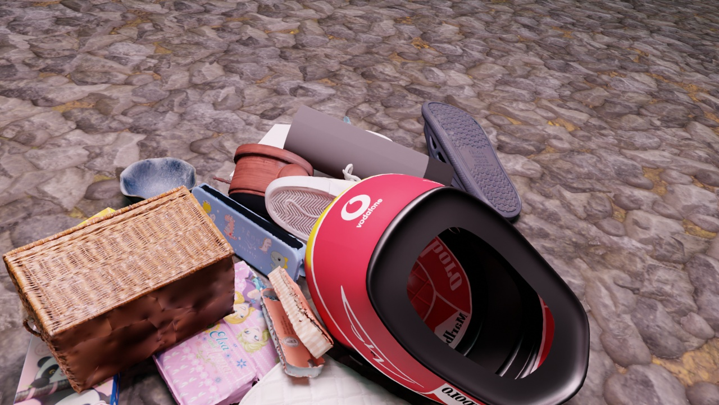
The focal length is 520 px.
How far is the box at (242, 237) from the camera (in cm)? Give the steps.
Opposite edges: (191, 192), (303, 266)
Real span parallel to the image plane ≈ 18.2 cm
Span in the image = √((303 - 191)² + (266 - 192)²) = 134 px
Distance from the camera = focal length × real span / span in the image = 520 × 18.2 / 134 = 70.6 cm
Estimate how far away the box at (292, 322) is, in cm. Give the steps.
Opposite edges: (265, 288), (319, 374)
Real span parallel to the image plane ≈ 11.0 cm
Span in the image = √((319 - 265)² + (374 - 288)²) = 102 px
Distance from the camera = focal length × real span / span in the image = 520 × 11.0 / 102 = 56.1 cm
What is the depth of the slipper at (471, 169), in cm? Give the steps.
Opposite edges: (424, 102), (517, 218)
Real span parallel to the image plane ≈ 26.0 cm
Span in the image = √((517 - 424)² + (218 - 102)²) = 149 px
Distance from the camera = focal length × real span / span in the image = 520 × 26.0 / 149 = 90.7 cm
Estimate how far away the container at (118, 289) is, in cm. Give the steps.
Opposite edges: (27, 330), (221, 233)
Real span parallel to the image plane ≈ 22.3 cm
Span in the image = √((221 - 27)² + (330 - 233)²) = 217 px
Distance from the camera = focal length × real span / span in the image = 520 × 22.3 / 217 = 53.4 cm
